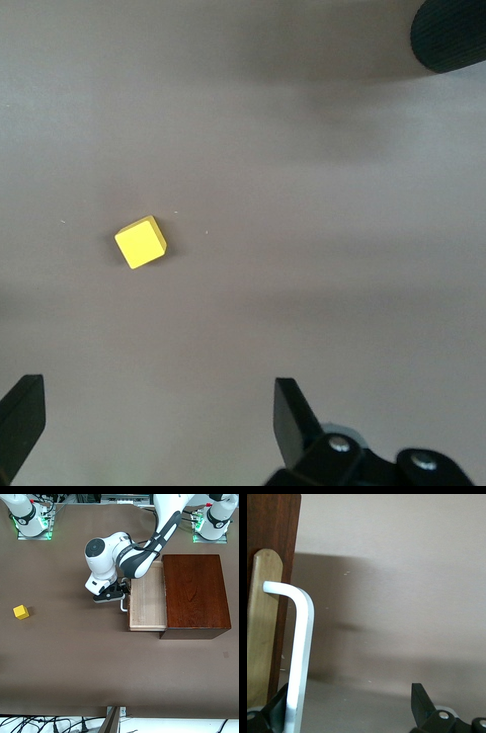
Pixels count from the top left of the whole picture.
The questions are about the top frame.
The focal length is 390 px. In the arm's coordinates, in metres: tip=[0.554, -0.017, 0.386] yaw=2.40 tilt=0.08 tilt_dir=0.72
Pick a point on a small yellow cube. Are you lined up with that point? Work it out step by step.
Small yellow cube: pixel (141, 243)
Going straight down, the gripper lands at: (180, 233)
Error right in the image: about -0.048 m
Error up in the image: about -0.004 m
Image right, in the arm's axes = (cos(yaw), sin(yaw)) = (cos(2.40), sin(2.40)) = (-0.737, 0.675)
Image up, in the arm's axes = (-sin(yaw), cos(yaw)) = (-0.675, -0.737)
Move = error right * image right + error up * image up = -0.048 * (-0.737, 0.675) + (-0.004) * (-0.675, -0.737) = (0.038, -0.029) m
Goal = tip + move = (0.554, -0.017) + (0.038, -0.029) = (0.592, -0.046) m
Length of the move = sqrt(0.038^2 + (-0.029)^2) = 0.048 m
Lined up (within 0.02 m)? 0.048 >= 0.02, so no
